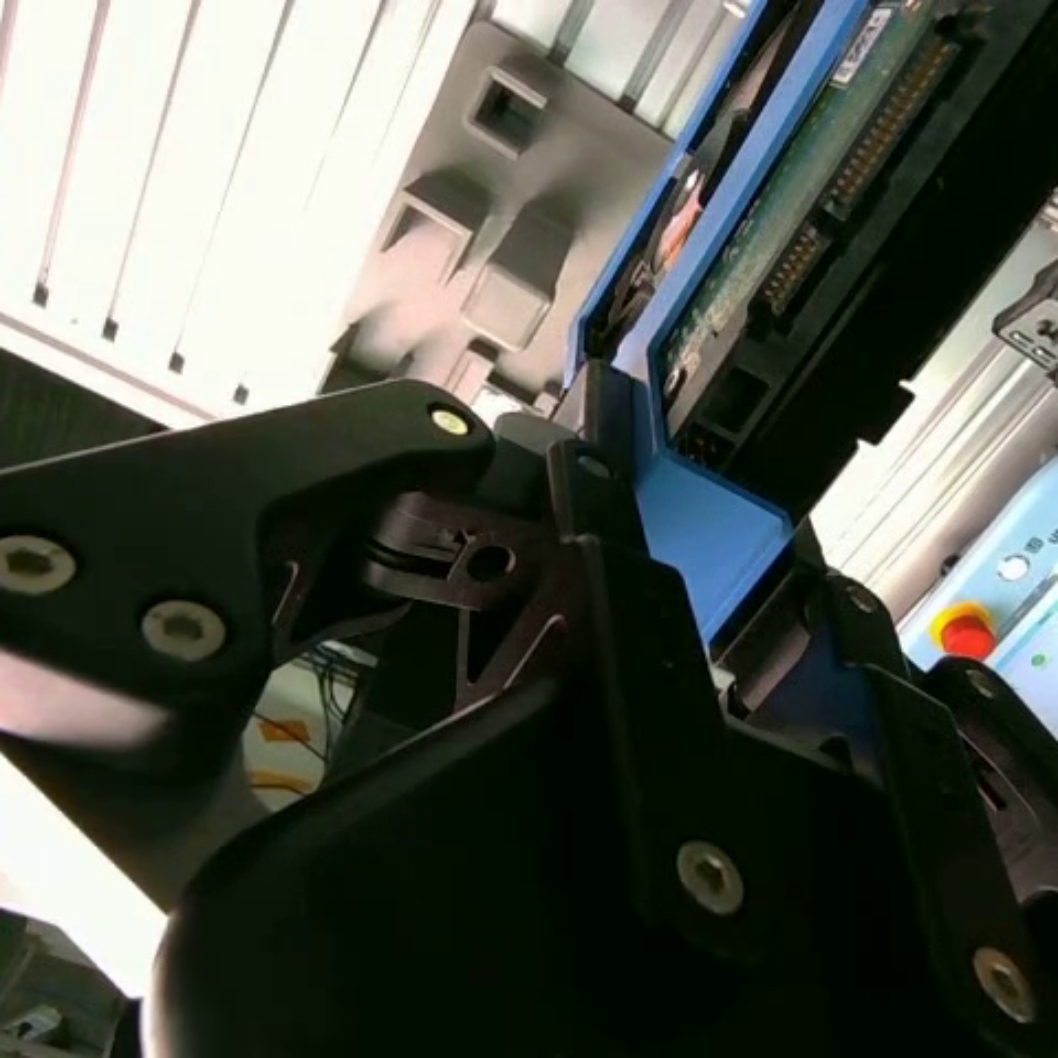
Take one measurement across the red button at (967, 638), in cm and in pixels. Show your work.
Actual size ≈ 3.1 cm
Edges: (940, 638), (995, 638)
Apparent size = 995 - 940 = 55 px
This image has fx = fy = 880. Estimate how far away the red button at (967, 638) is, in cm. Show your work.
Depth = focal length * actual size / apparent size = 880 * 3.1 / 55 = 49.6 cm
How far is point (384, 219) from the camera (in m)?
0.422
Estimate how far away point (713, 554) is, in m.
0.134
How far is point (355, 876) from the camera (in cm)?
6.0
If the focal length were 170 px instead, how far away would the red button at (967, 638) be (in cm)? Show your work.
Depth = focal length * actual size / apparent size = 170 * 3.1 / 55 = 9.6 cm
